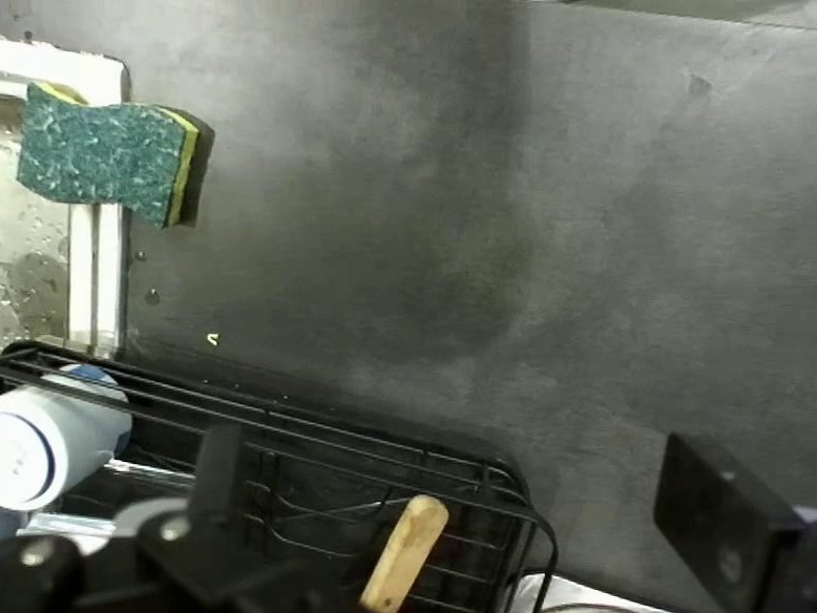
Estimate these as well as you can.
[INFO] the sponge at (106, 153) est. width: 2.5 inches
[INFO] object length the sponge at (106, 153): 4.4 inches
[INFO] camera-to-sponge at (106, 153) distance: 19.7 inches
